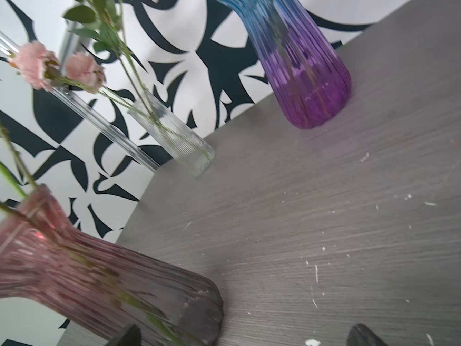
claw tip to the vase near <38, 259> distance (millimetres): 174
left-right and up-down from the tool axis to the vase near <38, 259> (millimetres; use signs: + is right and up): [-154, -26]
